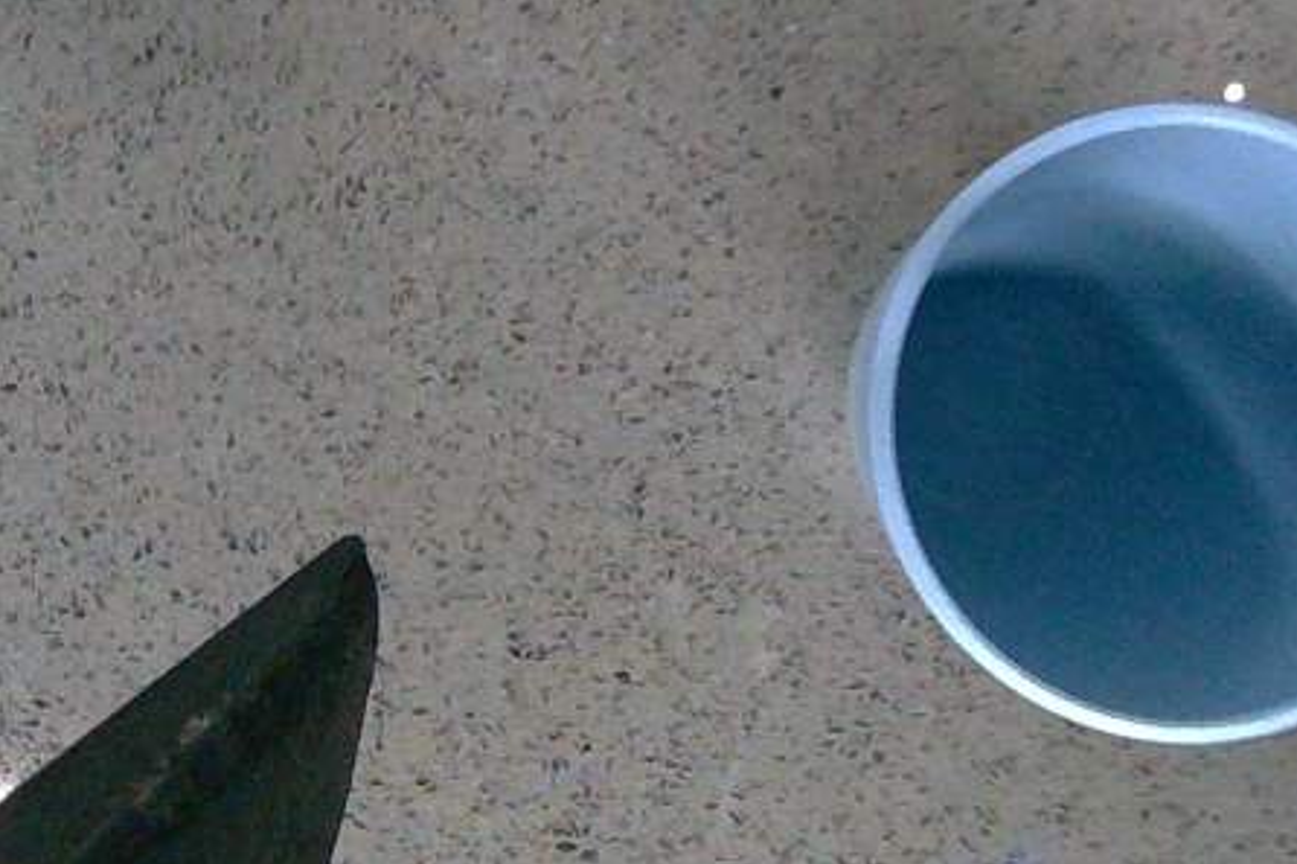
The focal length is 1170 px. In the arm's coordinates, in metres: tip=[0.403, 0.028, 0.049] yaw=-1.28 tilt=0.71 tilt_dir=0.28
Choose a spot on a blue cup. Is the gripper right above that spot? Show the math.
Blue cup: pixel (1182, 359)
Where the gripper would land: (760, 562)
Gap right in the picture ≈ 0.078 m
Gap up in the picture ≈ 0.039 m
Picture right, in the arm's axes = (cos(yaw), sin(yaw)) = (cos(-1.28), sin(-1.28)) = (0.287, -0.958)
Picture up, in the arm's axes = (-sin(yaw), cos(yaw)) = (0.958, 0.287)
Move = gap right × picture right + gap up × picture up = 0.078 × (0.287, -0.958) + 0.039 × (0.958, 0.287) = (0.060, -0.064) m
Goal = tip + move = (0.403, 0.028) + (0.060, -0.064) = (0.463, -0.036) m
Length of the move = √(0.060² + (-0.064)²) = 0.088 m
Lined up (within 0.02 m)? 0.088 ≥ 0.02, so no
